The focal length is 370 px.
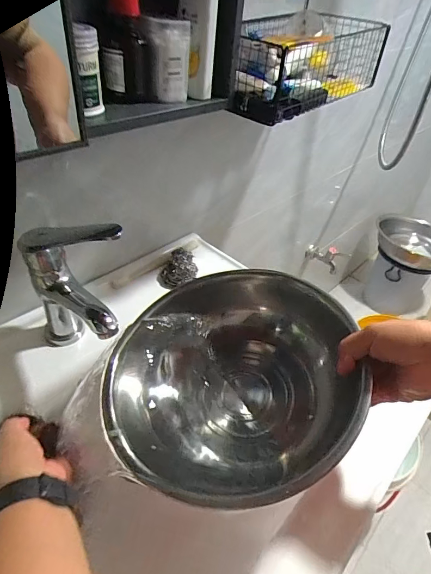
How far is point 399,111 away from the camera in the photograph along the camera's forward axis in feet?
3.813

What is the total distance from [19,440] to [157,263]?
34.1 centimetres

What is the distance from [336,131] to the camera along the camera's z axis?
42.97 inches

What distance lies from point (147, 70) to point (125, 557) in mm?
557

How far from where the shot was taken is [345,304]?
66.91 inches

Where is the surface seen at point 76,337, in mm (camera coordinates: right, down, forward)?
(-189, 69, 501)

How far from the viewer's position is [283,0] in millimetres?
565

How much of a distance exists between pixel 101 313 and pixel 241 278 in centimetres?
17.6

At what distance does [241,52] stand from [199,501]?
0.491 meters

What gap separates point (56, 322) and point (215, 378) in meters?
0.217

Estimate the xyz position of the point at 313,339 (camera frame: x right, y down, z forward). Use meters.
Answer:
(0.108, 0.058, 0.407)

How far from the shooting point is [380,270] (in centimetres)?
173.4

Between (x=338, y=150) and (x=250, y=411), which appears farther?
(x=338, y=150)

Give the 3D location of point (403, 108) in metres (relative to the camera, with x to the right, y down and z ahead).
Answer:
(0.590, -0.561, 1.159)

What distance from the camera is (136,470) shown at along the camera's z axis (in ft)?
1.058

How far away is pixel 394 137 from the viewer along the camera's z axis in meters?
1.249

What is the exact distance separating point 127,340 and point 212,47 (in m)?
0.353

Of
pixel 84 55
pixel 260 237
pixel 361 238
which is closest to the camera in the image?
pixel 84 55

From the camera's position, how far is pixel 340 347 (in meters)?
0.367

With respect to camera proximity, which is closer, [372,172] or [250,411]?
[250,411]

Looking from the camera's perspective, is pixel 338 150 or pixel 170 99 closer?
pixel 170 99

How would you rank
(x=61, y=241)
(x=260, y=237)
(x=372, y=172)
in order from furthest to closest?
(x=372, y=172) → (x=260, y=237) → (x=61, y=241)

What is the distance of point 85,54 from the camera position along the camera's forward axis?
338mm
